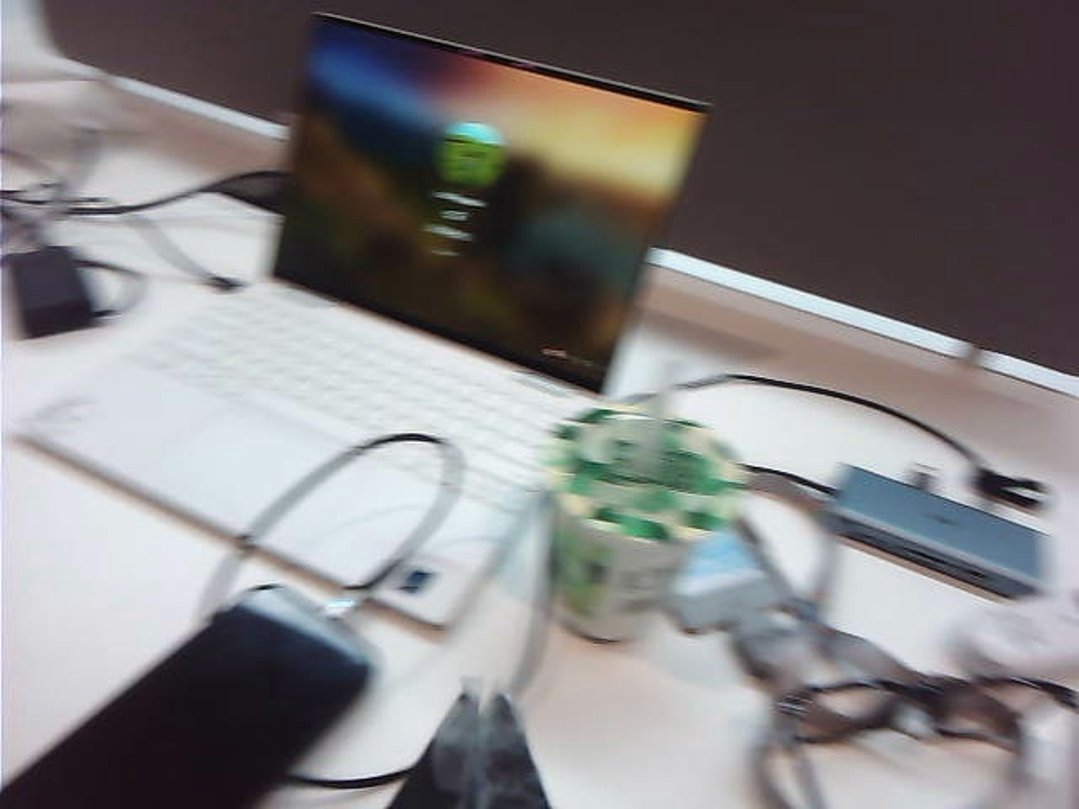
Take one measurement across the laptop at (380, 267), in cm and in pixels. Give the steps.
True span ≈ 32.3 cm
Endpoints: (266, 505), (485, 52)
Span in pixels = √((485 − 266)² + (505 − 52)²) = 503 px
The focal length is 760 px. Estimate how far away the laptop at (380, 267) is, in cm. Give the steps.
Depth = focal length × true span ÷ span in pixels = 760 × 32.3 ÷ 503 = 48.8 cm
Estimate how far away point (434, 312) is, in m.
0.560
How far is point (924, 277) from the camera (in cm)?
59.7
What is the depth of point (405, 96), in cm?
53.7
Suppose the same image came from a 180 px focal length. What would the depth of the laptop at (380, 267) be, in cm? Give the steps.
Depth = focal length × true span ÷ span in pixels = 180 × 32.3 ÷ 503 = 11.6 cm
